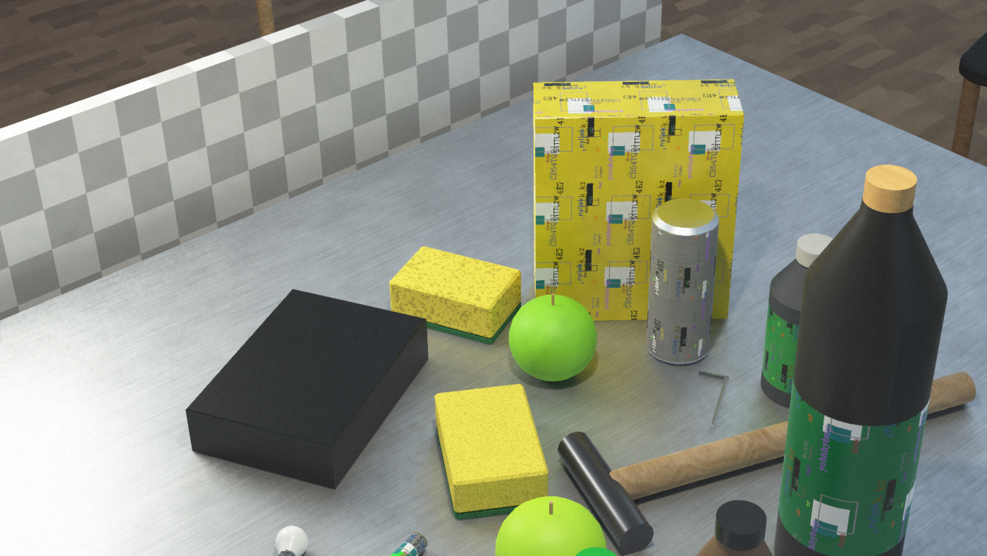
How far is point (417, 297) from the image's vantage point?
52.31 inches

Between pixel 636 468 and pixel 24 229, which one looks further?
pixel 24 229

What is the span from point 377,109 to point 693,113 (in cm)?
47.1

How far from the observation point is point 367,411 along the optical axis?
1.203 m

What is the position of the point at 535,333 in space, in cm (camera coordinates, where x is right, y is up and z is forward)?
(3.3, -4.4, 124.1)

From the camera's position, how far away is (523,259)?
1430 millimetres

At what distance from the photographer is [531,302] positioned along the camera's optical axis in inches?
49.80

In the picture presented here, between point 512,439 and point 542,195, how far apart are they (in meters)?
0.221

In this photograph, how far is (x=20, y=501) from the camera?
117.0 cm

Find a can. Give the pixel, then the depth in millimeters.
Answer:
(682, 280), 1242 millimeters

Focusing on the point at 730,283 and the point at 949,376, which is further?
the point at 730,283

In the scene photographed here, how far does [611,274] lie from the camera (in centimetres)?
132.0

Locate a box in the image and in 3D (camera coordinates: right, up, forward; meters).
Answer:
[622,180], at (0.105, 0.079, 1.268)

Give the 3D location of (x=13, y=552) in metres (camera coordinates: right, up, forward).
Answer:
(-0.346, -0.198, 1.124)

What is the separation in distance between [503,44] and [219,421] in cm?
66.6

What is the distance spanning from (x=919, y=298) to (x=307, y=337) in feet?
1.708

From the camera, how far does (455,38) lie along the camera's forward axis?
64.77 inches

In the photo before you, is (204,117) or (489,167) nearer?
(204,117)

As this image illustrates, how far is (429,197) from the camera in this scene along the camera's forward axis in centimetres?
152.4
